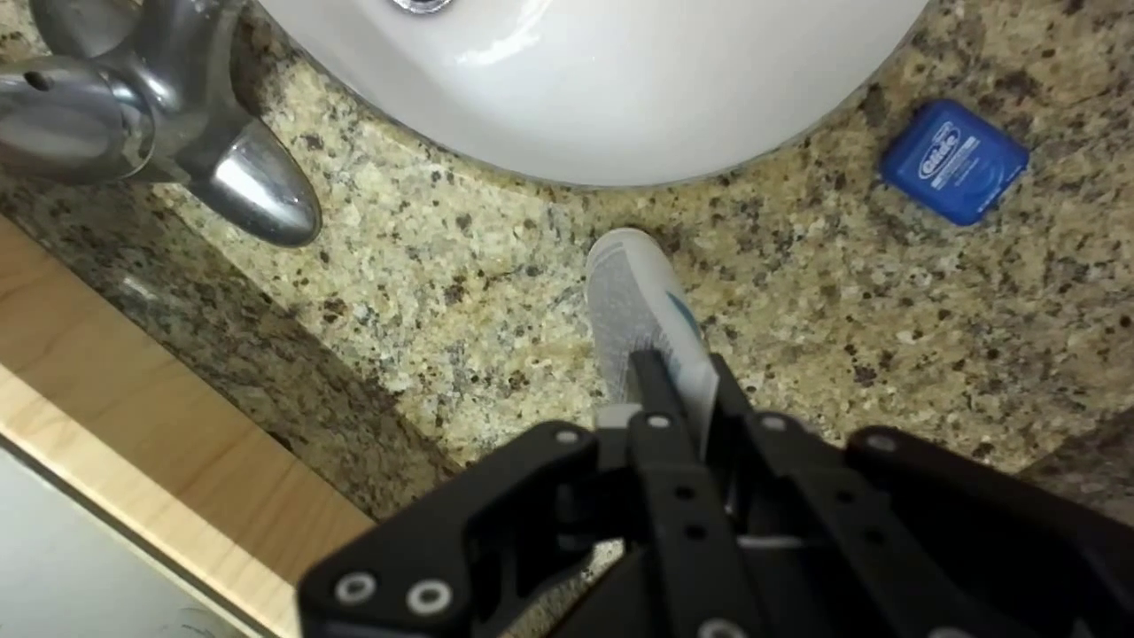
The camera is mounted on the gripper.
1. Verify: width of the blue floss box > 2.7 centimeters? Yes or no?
Yes.
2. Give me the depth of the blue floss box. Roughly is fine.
Approximately 28 centimeters.
